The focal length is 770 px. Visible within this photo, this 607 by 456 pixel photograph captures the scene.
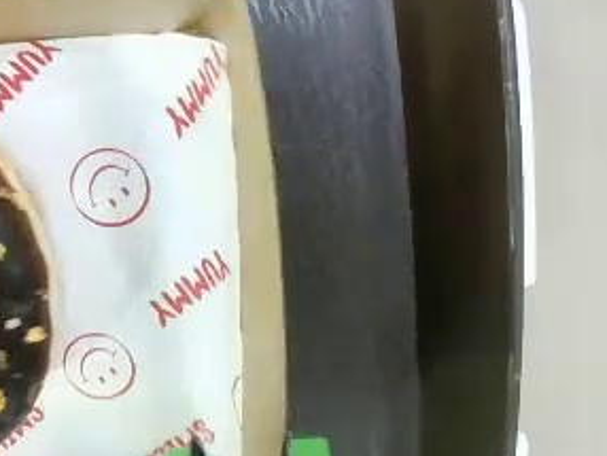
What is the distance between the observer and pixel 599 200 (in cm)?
42.6

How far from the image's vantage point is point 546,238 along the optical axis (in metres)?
0.43

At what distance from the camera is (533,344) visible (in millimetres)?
450

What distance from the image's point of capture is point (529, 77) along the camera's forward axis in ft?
1.31

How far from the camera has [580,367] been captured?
0.46 metres
